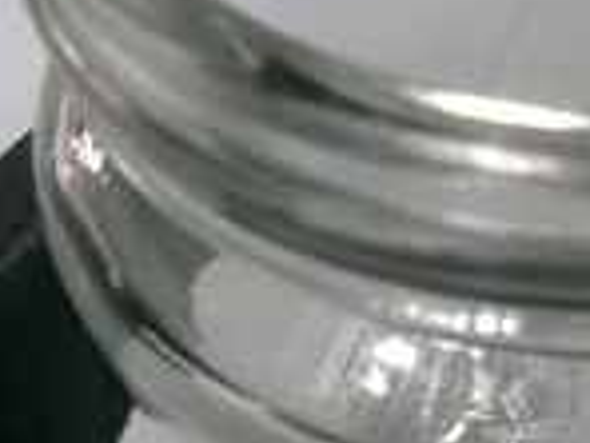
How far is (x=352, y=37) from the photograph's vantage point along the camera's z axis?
0.722 ft

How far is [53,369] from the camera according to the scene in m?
0.084

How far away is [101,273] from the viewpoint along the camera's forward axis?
0.270 ft

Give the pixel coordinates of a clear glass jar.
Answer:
[552,173]

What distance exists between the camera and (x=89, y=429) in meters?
0.088

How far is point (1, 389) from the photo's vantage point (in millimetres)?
81

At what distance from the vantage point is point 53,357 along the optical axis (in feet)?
0.275
